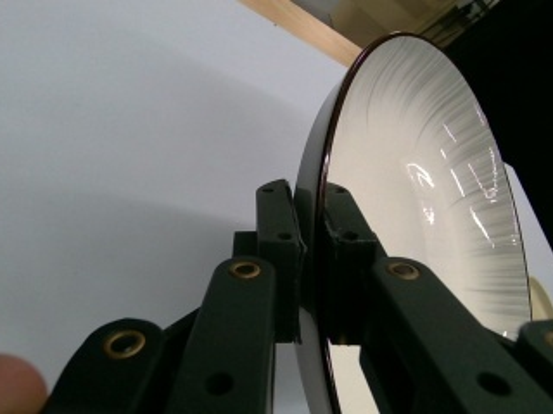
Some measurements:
The plate at [415, 188] or point [125, 268]: which one is farther away from the camera?

the plate at [415, 188]

How far is point [256, 23] away from the plate at [415, 188]?

Roughly 21.3 cm.

From point [97, 175], how far is point [42, 40]?

About 7.8 cm, straight-line.

